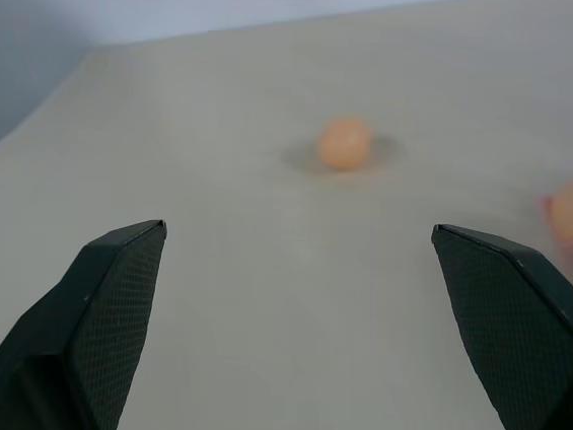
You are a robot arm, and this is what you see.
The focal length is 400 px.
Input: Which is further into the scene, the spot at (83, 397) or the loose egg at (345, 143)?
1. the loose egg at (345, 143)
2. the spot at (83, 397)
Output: 1
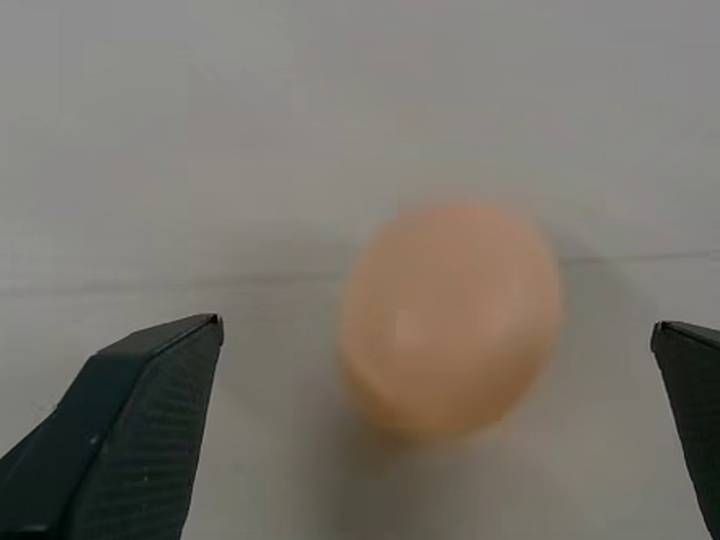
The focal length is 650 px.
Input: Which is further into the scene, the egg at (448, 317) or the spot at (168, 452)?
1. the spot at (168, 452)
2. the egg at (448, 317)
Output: 2
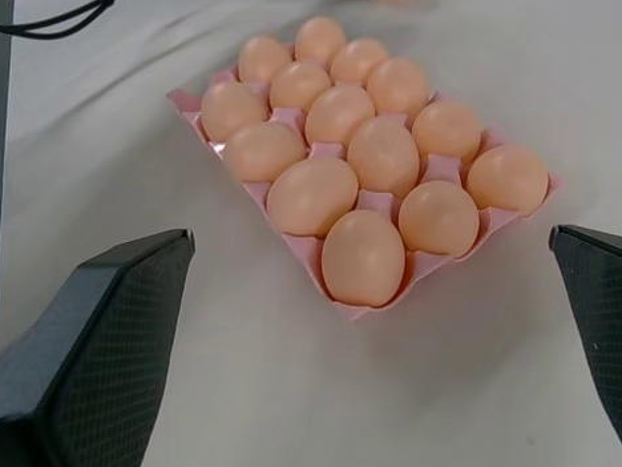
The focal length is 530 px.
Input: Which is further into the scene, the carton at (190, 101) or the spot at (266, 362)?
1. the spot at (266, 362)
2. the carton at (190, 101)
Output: 2
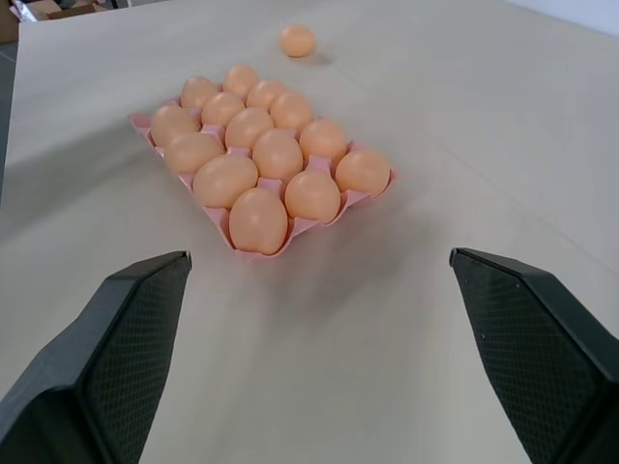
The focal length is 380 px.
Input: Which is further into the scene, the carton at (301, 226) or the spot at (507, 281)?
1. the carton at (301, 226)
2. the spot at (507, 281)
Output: 1
